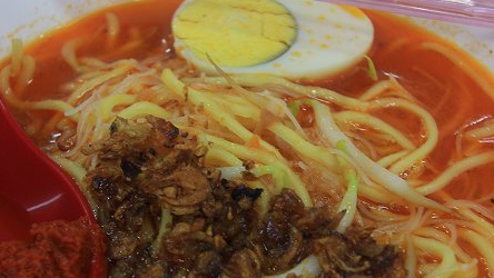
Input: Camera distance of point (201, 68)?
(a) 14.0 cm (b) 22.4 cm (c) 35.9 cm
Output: (b) 22.4 cm
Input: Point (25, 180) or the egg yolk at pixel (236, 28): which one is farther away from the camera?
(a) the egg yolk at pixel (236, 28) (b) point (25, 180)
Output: (a) the egg yolk at pixel (236, 28)
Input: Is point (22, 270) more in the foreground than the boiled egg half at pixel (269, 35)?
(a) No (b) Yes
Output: (b) Yes
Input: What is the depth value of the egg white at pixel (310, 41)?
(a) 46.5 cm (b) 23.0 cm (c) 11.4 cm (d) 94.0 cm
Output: (b) 23.0 cm
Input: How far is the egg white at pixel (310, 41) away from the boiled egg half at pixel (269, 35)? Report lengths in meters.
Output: 0.011 m
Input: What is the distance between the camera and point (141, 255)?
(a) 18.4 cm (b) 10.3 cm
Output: (a) 18.4 cm
